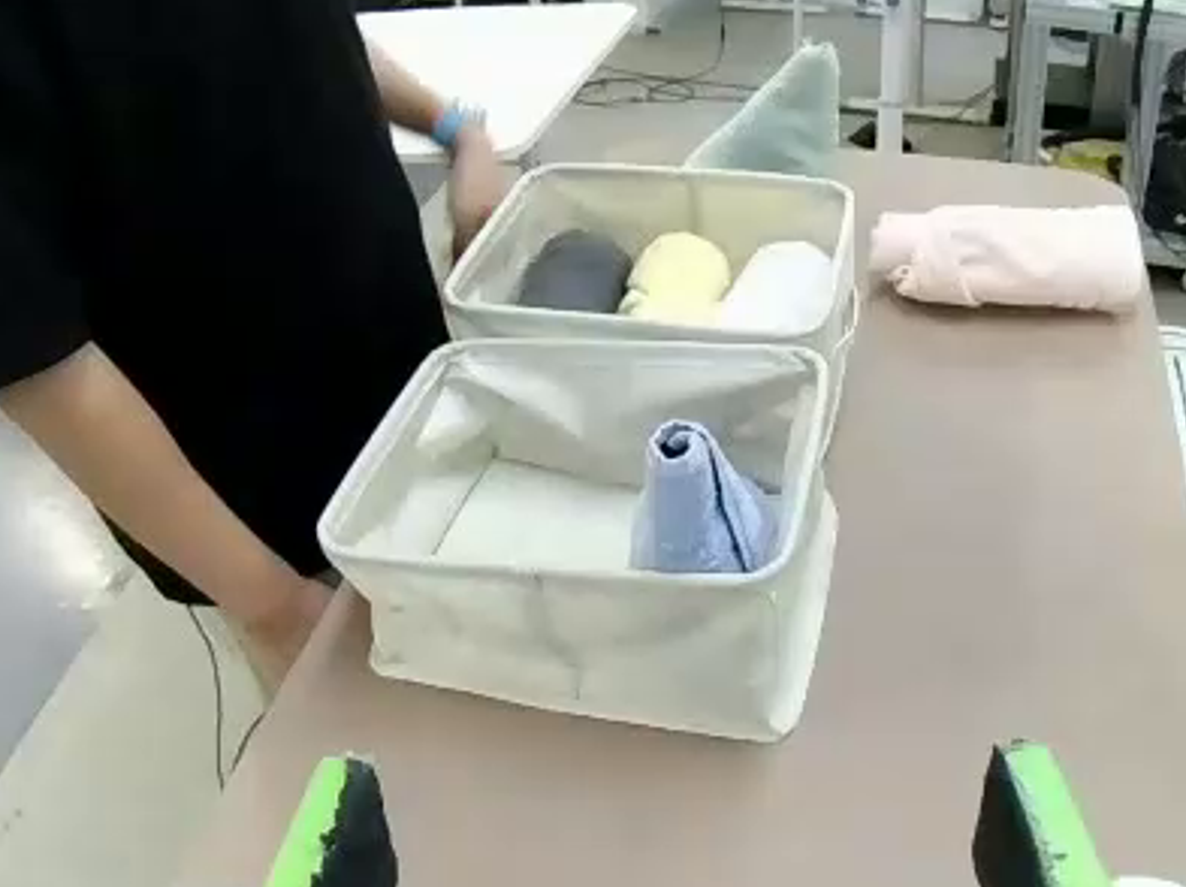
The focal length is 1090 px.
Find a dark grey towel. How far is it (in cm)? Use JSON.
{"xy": [577, 273], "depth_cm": 89.3}
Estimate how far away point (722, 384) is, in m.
0.719
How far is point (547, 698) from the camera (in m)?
0.659
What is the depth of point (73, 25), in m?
0.538
